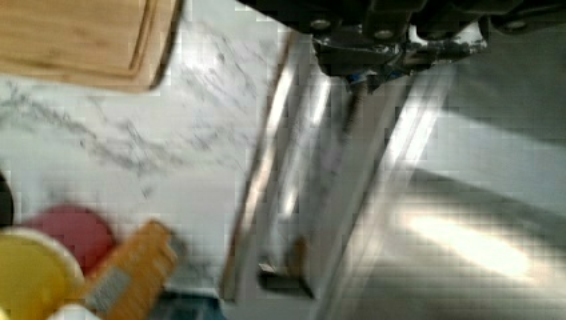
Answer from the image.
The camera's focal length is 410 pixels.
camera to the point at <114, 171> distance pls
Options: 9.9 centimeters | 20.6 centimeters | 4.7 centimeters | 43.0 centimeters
43.0 centimeters
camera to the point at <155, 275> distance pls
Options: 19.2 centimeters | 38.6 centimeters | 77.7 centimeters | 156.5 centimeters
38.6 centimeters
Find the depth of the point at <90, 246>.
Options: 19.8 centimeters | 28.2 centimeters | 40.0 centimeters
40.0 centimeters
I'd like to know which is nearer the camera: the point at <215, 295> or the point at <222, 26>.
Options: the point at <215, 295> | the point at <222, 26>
the point at <222, 26>
